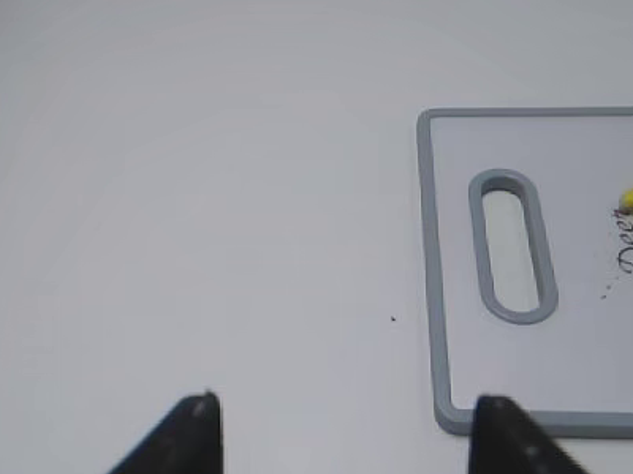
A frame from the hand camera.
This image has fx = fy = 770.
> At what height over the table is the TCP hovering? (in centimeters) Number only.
22.7
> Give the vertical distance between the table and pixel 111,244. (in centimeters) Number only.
0.0
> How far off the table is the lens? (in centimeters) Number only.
34.0
